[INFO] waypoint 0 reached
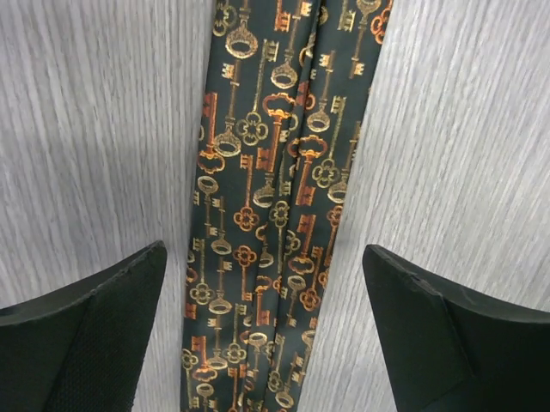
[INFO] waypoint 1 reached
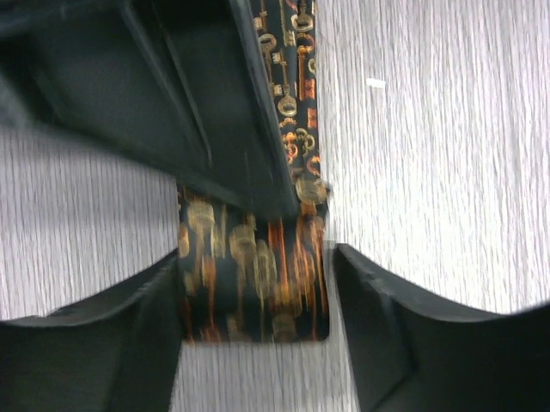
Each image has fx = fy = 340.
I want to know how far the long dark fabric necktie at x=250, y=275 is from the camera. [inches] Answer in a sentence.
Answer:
The camera sees the long dark fabric necktie at x=250, y=275 at a depth of 4.6 in.
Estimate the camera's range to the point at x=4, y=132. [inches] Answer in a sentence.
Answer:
The picture puts the point at x=4, y=132 at a depth of 6.0 in.
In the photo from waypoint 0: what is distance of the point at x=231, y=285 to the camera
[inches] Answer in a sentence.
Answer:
From the lens, the point at x=231, y=285 is about 6.2 in away.
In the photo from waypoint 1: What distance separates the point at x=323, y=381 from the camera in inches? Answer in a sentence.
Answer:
From where the picture was taken, the point at x=323, y=381 is about 6.0 in away.
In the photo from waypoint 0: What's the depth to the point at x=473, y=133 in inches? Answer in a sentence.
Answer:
The range from the camera to the point at x=473, y=133 is 5.7 in.
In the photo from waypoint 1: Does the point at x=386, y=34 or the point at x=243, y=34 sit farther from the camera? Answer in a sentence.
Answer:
Of the pair the point at x=386, y=34 and the point at x=243, y=34, the one farther out is the point at x=386, y=34.
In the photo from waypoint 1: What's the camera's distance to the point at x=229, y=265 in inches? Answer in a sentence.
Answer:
The z-distance from the camera to the point at x=229, y=265 is 4.6 in.
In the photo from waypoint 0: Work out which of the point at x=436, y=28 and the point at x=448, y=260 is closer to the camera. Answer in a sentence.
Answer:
Comparing the point at x=436, y=28 with the point at x=448, y=260, the nearer to the camera is the point at x=436, y=28.
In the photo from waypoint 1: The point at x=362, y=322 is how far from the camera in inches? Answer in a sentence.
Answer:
The range from the camera to the point at x=362, y=322 is 4.2 in.
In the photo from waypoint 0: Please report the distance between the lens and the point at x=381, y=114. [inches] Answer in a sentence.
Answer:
The scene depth at the point at x=381, y=114 is 5.4 in.
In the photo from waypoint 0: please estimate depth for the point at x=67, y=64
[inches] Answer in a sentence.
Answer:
Seen from the camera, the point at x=67, y=64 lies at a depth of 4.5 in.
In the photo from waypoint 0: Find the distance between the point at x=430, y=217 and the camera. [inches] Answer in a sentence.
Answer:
The point at x=430, y=217 lies at roughly 6.4 in from the camera.
